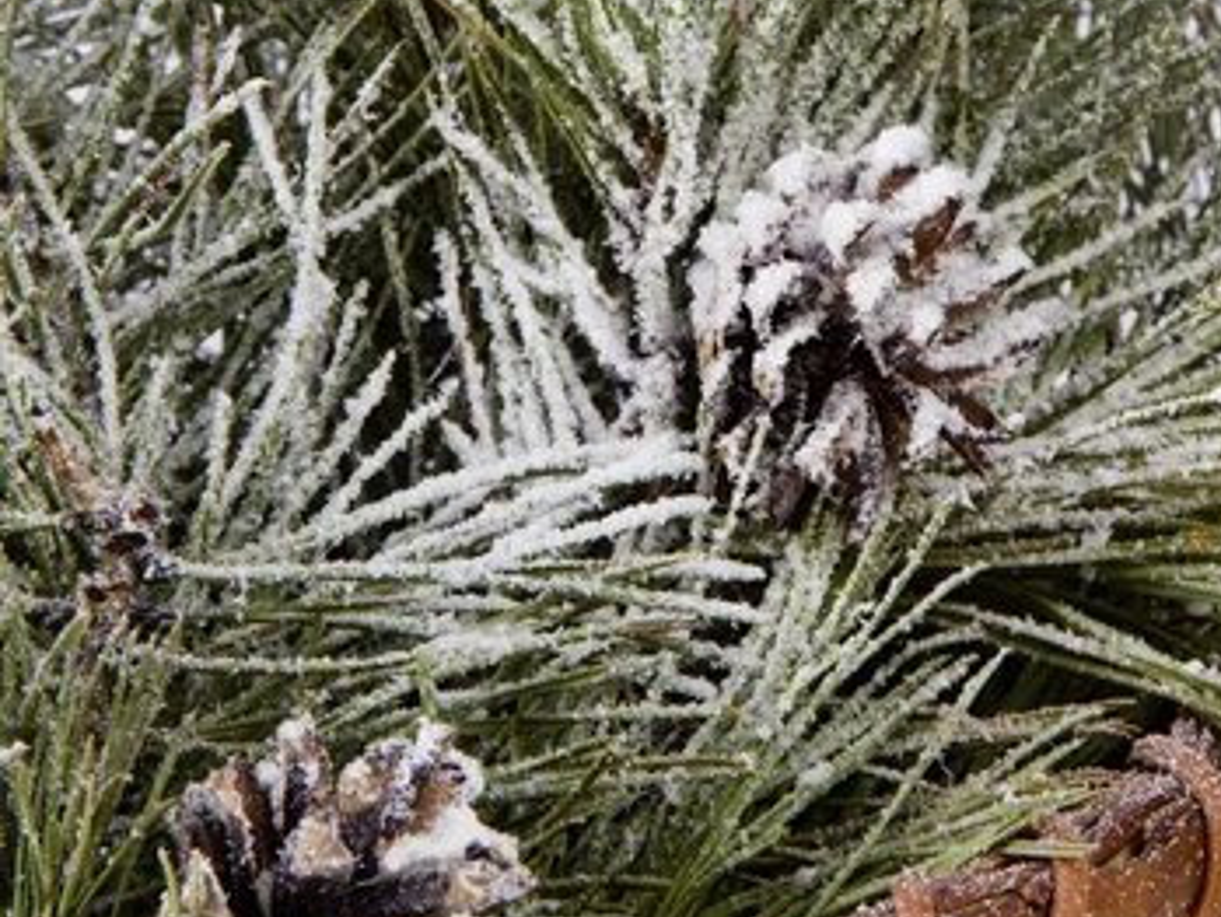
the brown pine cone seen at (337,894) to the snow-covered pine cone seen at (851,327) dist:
4.5 inches.
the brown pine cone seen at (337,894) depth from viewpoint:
19.4 inches.
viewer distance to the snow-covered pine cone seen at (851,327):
21.6 inches.
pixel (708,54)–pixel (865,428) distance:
2.6 inches.
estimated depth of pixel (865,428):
21.7 inches.
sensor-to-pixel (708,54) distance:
22.8 inches.
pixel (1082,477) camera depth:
22.8 inches.
